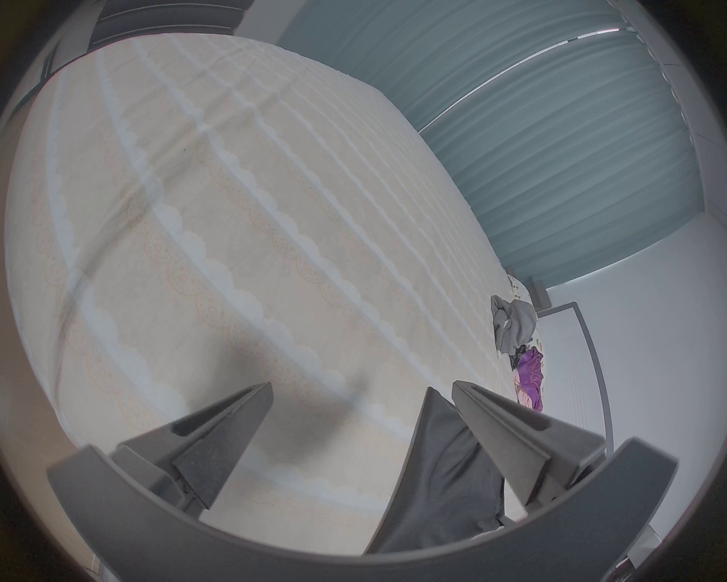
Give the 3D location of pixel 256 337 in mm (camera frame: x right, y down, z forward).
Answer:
(-71, 31, 119)

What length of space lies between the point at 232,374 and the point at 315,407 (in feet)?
0.21

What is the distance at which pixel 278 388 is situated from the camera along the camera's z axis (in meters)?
0.12

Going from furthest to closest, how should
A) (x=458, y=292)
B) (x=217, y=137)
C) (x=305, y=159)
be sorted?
(x=458, y=292), (x=305, y=159), (x=217, y=137)

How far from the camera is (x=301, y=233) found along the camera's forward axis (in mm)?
171

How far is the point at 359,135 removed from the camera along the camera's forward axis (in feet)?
1.09

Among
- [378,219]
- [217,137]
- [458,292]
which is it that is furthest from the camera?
[458,292]

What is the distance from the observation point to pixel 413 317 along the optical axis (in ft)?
0.80

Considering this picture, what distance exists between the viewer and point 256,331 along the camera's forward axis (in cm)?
12.1

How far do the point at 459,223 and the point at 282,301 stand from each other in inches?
26.26

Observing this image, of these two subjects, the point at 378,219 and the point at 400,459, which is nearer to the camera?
the point at 400,459

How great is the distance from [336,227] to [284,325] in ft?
0.39

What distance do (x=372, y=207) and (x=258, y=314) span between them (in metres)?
0.21

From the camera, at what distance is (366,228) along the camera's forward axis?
0.24 metres

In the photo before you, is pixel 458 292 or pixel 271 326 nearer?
pixel 271 326

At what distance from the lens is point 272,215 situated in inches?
6.16

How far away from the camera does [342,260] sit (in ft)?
0.64

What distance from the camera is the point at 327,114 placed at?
0.926 feet

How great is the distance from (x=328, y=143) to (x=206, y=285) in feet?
0.87

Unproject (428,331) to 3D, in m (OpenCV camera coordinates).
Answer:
(0.089, 0.055, 0.256)

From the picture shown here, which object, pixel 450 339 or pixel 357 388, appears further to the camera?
pixel 450 339

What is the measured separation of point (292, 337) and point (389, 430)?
0.13 metres

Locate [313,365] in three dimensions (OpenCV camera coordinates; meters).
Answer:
(-0.037, 0.056, 0.140)
